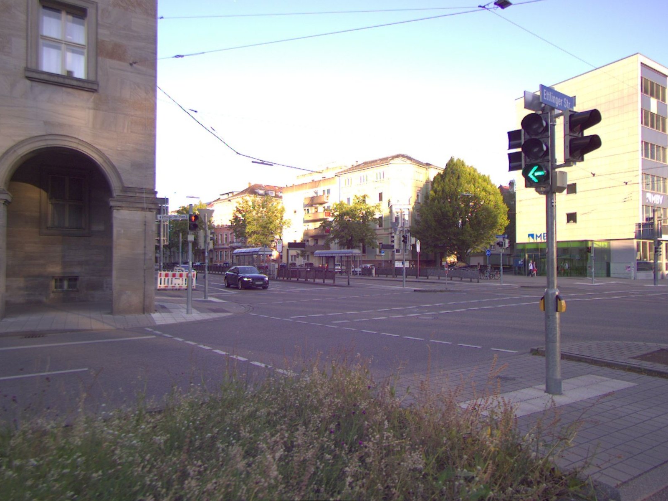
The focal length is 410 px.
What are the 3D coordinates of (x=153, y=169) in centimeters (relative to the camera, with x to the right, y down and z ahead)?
(-578, -249, 1301)

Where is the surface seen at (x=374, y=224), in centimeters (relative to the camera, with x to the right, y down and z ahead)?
(622, -387, 6426)

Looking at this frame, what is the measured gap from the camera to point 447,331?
9570mm

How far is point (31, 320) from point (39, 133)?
5.03 metres

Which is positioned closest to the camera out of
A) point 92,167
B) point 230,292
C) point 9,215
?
point 9,215

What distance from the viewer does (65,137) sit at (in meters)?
11.7

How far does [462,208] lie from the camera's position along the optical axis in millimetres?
53555

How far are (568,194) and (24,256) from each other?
52919 millimetres

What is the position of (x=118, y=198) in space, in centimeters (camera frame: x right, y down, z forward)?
(-658, -154, 1234)

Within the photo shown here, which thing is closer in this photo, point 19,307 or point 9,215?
point 19,307

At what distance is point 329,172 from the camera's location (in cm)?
7401

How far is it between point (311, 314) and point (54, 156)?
10.7 metres

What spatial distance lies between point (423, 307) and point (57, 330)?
1091 centimetres

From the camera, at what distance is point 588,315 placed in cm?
1177

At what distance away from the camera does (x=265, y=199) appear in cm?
7734

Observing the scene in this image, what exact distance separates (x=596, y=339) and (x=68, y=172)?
1676cm

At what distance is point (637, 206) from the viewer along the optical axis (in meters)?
44.2

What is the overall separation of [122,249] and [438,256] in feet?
192

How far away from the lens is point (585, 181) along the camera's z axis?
48.0 meters

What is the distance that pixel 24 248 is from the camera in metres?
13.9

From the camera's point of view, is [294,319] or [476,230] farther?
[476,230]

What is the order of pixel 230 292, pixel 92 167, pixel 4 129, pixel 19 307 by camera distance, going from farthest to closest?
pixel 230 292 > pixel 92 167 > pixel 19 307 > pixel 4 129
